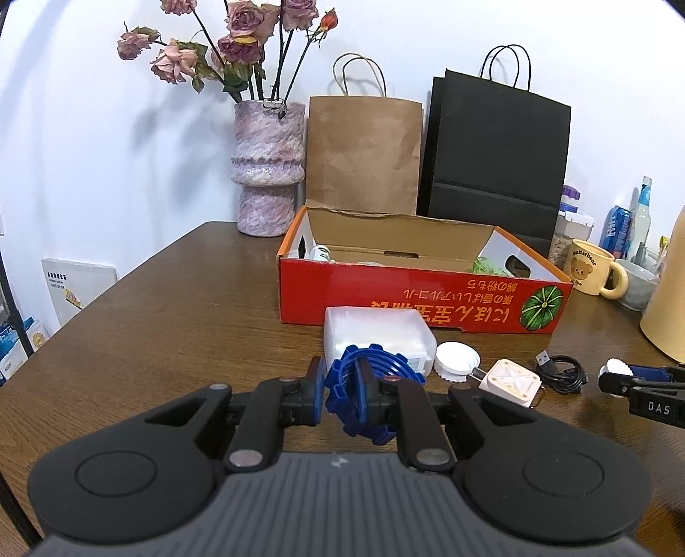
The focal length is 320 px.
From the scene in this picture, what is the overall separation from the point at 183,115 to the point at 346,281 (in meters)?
0.58

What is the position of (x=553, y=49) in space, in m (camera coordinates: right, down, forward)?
(0.457, -0.508, 0.427)

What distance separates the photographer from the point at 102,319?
282 mm

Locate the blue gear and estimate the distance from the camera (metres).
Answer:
(340, 403), 0.136 metres

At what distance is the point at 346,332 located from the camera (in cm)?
24.1

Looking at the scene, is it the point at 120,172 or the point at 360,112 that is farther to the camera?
the point at 120,172

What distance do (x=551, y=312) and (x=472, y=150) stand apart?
295mm

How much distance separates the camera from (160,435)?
6.0 centimetres

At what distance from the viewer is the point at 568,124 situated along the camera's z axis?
0.41 m

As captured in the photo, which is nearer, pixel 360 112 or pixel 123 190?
pixel 360 112

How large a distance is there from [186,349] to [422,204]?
1.474 ft

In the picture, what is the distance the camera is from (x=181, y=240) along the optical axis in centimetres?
52.0

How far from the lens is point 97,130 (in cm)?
57.5

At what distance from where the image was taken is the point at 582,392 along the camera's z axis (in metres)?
0.23

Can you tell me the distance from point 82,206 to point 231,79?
2.016 feet

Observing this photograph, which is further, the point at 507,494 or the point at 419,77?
the point at 419,77

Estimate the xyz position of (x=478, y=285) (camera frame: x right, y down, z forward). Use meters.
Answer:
(0.134, 0.000, 0.294)

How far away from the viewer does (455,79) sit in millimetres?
417
